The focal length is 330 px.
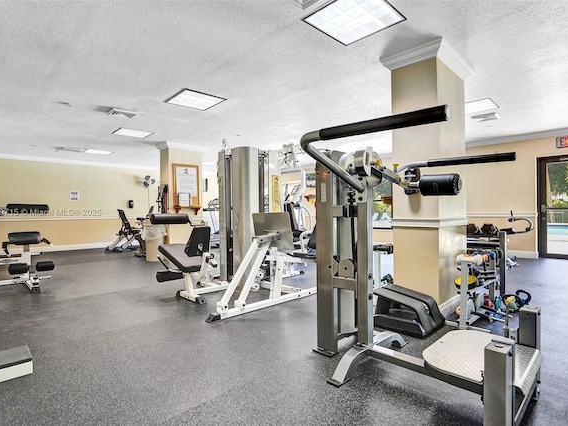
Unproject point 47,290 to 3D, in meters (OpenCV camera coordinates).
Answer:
(-3.13, 1.03, 4.48)

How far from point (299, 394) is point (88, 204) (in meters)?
9.46

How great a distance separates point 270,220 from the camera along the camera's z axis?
3468mm

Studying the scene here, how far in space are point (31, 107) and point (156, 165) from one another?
5612 mm

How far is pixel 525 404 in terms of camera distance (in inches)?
57.5

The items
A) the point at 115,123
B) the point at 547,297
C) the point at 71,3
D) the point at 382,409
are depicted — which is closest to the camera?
the point at 382,409

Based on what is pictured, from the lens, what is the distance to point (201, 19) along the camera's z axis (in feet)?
8.25

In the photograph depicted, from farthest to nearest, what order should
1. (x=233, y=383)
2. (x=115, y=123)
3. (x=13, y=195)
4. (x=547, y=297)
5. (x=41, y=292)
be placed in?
1. (x=13, y=195)
2. (x=115, y=123)
3. (x=41, y=292)
4. (x=547, y=297)
5. (x=233, y=383)

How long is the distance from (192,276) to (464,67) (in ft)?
12.2

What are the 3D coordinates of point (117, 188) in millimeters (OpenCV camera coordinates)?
(-4890, -722, 9897)

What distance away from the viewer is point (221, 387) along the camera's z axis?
192cm

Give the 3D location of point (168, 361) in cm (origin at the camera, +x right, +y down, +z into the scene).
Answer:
(-79, 102, 230)

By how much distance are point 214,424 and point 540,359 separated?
159 cm

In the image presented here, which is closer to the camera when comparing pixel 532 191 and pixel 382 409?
pixel 382 409

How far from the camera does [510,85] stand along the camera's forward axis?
3795mm

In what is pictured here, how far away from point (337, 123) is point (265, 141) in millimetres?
1930

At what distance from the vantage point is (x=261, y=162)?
4.17 meters

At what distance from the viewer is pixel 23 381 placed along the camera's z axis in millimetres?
2080

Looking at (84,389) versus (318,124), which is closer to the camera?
(84,389)

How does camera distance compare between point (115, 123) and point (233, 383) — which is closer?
point (233, 383)

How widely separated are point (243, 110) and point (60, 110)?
253 centimetres

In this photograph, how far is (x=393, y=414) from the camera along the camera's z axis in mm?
1620

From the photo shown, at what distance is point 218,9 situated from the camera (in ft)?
7.82
